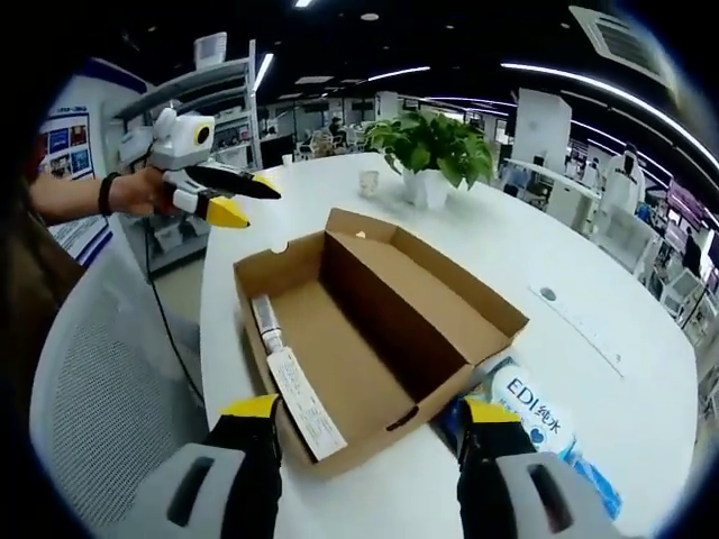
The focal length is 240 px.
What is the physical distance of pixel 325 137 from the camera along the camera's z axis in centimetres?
485.2

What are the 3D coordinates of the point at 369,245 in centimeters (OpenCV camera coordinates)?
(-0.1, -7.4, 38.8)

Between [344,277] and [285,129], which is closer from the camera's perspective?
[344,277]

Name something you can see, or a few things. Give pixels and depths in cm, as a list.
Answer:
- blue-and-white soft pack (547, 429): 14.1 cm
- potted plant (433, 152): 53.2 cm
- paper slip (303, 402): 18.1 cm

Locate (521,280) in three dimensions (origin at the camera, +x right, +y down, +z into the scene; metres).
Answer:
(0.313, -0.020, 0.416)

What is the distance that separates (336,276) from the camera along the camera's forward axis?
0.362m

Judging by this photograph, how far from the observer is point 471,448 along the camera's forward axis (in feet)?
0.210

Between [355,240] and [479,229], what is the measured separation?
39.0 centimetres

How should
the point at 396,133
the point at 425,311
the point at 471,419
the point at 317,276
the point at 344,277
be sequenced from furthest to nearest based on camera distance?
the point at 396,133
the point at 317,276
the point at 344,277
the point at 425,311
the point at 471,419

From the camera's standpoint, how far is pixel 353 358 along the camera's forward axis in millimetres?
287

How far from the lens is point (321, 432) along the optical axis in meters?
0.161

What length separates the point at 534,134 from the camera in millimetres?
3293

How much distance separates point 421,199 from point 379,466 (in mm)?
672

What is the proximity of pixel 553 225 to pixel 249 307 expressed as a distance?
99.2 centimetres

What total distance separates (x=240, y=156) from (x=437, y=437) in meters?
2.441

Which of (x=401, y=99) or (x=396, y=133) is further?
(x=401, y=99)

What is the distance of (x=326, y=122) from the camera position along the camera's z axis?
5.052m

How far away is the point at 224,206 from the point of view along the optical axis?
0.641 ft
